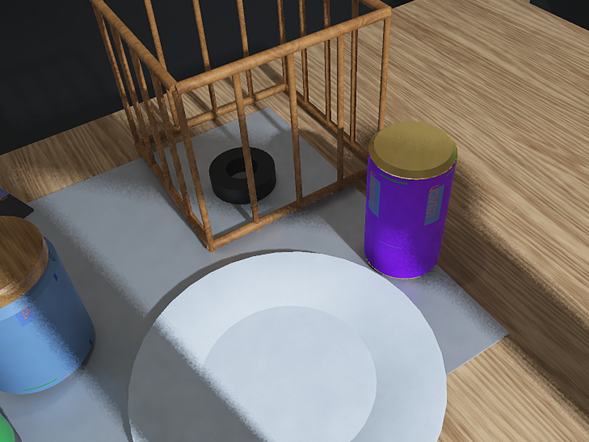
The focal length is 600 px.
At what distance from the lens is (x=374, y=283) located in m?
0.490

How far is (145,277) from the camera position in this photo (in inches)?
20.70

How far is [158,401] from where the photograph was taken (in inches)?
16.92

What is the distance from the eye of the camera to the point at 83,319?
0.460m

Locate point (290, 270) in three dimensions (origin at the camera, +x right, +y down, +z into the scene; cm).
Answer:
(-0.3, 4.2, 50.6)

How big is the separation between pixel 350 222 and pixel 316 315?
11.2 cm

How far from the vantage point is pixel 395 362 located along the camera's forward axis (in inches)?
17.47

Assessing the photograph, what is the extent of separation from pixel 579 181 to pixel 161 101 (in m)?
0.405

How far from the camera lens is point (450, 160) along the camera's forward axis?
43.0 cm

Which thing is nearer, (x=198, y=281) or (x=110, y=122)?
(x=198, y=281)

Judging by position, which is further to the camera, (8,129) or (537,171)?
(8,129)

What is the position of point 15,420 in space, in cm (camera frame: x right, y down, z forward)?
(-20.3, 14.5, 43.9)

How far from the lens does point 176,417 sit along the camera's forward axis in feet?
1.385

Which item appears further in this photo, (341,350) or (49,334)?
(341,350)

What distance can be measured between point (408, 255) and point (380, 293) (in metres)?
0.038

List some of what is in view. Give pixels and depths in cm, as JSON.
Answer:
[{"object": "can", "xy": [407, 198], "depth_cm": 43.7}, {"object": "plate", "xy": [288, 366], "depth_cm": 45.2}]

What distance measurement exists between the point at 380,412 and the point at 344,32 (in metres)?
0.287

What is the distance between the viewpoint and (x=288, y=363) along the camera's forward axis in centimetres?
45.4
